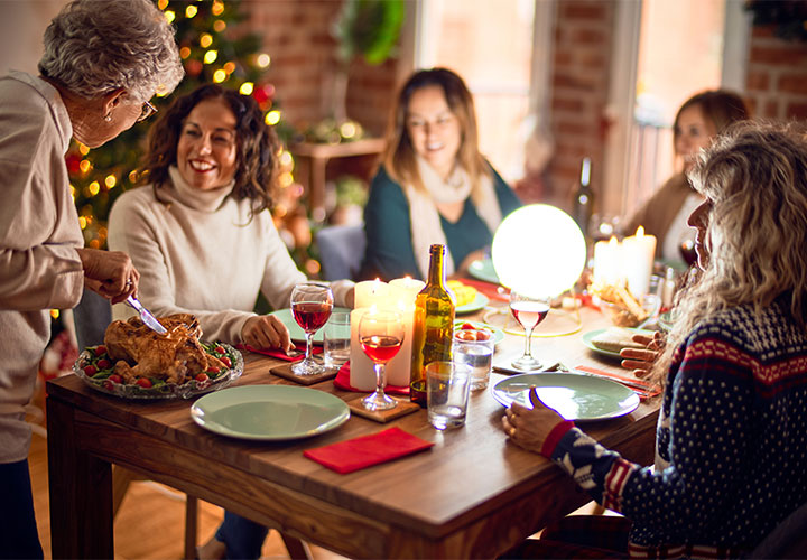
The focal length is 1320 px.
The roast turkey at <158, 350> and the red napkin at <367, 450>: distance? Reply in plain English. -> Close to 45 centimetres.
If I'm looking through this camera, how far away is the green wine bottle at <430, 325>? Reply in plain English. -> Its depth is about 250 centimetres.
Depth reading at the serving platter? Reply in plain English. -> The serving platter sits about 237 centimetres away.
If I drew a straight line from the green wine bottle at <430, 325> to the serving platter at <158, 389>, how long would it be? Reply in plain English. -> approx 52 centimetres
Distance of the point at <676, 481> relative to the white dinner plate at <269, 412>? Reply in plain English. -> It comes to 72 centimetres.
